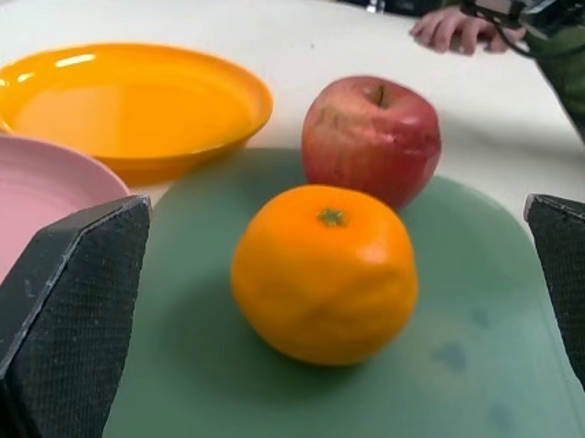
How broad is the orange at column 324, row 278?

7.0cm.

